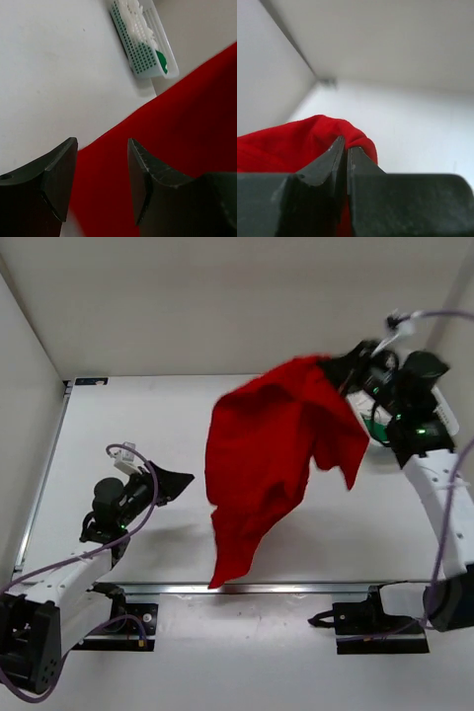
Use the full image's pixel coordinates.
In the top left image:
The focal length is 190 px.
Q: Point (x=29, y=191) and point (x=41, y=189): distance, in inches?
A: About 0.5 in, straight-line.
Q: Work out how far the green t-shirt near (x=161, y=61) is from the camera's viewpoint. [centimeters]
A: Looks like 62.0 cm.
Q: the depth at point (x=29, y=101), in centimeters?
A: I'd estimate 29.4 cm.
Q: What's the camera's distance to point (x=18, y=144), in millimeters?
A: It's roughly 260 mm from the lens.
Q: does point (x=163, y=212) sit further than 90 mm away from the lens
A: No.
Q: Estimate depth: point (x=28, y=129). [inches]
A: Approximately 11.0 in.
